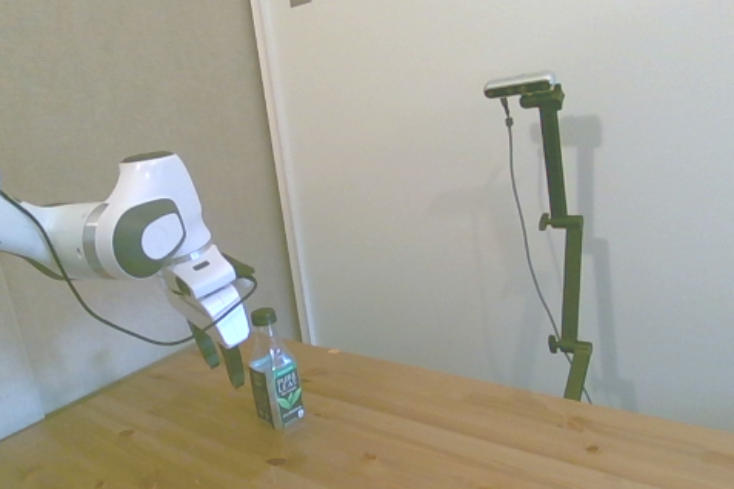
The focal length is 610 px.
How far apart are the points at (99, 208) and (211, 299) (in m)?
0.174
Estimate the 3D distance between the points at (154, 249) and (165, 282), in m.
0.112
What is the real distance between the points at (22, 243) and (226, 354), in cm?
29.6
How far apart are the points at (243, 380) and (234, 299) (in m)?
0.153
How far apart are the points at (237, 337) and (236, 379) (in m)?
0.101
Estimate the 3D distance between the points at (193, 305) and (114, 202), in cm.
19.6
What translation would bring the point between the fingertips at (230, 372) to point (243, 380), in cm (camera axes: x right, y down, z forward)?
2.7, 0.4, -4.1
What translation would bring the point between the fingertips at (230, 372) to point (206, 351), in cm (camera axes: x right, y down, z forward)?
-3.8, -3.0, 1.5
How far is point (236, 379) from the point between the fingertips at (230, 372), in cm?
5.4
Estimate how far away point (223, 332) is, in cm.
77.7
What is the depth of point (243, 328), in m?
0.792
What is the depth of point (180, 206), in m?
0.763
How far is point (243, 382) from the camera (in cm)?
87.4
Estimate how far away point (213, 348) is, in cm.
93.4
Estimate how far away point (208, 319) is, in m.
0.809
